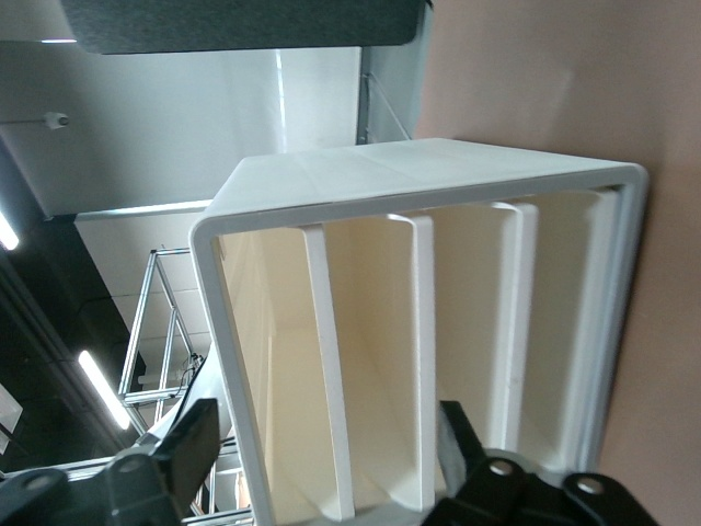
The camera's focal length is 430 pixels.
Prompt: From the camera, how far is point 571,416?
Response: 14.3 in

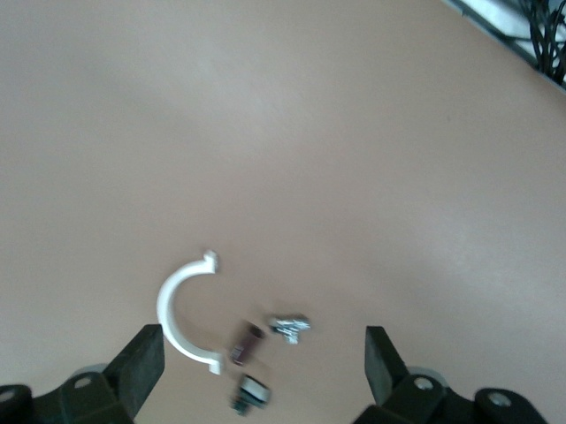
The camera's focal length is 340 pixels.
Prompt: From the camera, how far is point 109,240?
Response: 22.2 in

